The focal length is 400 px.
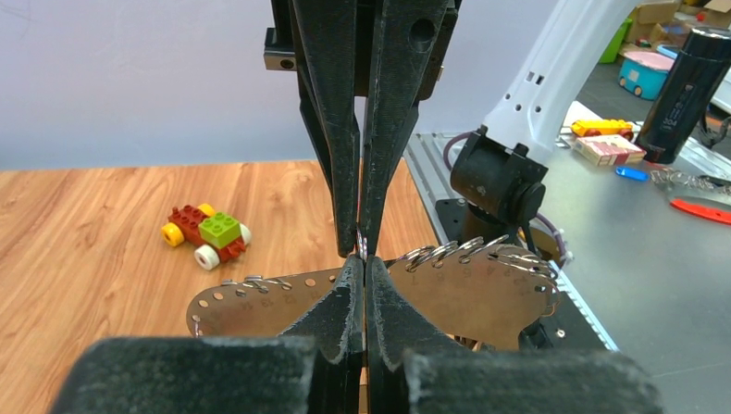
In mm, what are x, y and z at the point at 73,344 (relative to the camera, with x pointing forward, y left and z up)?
(370, 273, -128)

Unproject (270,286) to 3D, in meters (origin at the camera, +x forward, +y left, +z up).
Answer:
(0.163, 0.039, -0.032)

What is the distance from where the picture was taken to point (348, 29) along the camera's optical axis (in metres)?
0.12

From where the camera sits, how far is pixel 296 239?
1.632 feet

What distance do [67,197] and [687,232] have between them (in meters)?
0.85

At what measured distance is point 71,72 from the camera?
589 millimetres

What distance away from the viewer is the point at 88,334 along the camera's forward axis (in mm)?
378

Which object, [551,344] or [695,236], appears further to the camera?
[695,236]

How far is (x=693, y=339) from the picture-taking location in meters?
0.40

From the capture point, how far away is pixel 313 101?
0.15m

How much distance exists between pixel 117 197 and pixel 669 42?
13.518ft

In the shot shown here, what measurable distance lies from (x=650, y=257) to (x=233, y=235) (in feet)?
1.68

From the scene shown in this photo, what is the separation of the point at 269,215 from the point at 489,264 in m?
0.42

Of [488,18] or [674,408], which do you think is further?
[488,18]

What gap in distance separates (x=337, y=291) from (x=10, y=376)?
15.83 inches

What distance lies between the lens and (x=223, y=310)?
16.8 cm

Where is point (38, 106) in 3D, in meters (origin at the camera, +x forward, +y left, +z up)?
(0.609, 0.496, 0.151)

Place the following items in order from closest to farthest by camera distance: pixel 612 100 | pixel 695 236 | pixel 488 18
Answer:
pixel 695 236 < pixel 488 18 < pixel 612 100

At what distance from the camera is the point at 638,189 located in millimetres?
621

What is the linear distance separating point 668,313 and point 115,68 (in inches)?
31.01

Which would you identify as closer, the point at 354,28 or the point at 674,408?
the point at 354,28

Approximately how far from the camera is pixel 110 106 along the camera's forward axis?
24.63 inches

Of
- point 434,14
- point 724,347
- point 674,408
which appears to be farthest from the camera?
point 724,347
